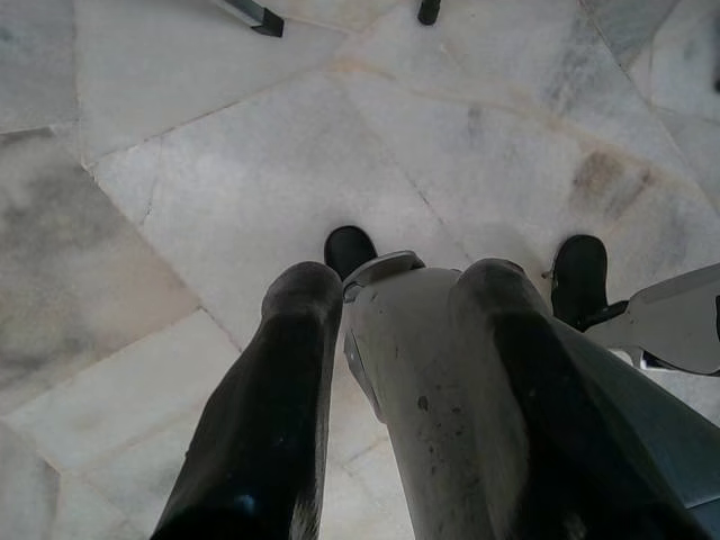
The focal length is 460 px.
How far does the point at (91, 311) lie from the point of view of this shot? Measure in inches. Approximately 23.2 in.
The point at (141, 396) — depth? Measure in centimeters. Approximately 60.4 cm.
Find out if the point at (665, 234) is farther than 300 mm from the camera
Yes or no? Yes.
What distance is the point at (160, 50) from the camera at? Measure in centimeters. Approximately 54.6 cm.
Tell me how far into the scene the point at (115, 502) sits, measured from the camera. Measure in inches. Approximately 24.7 in.
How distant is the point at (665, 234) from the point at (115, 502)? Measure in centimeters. Approximately 84.1 cm.
